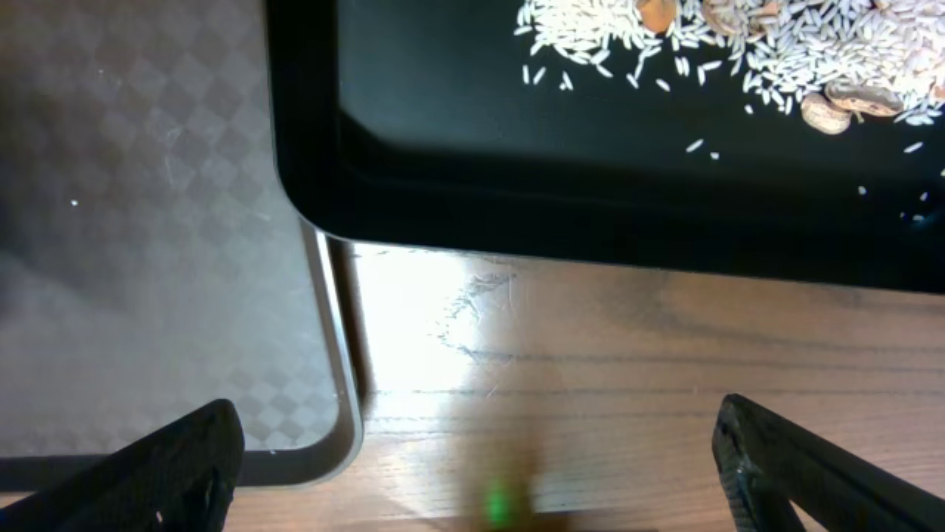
Are my finger tips less than 0.3 meters off from the black tray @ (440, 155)?
yes
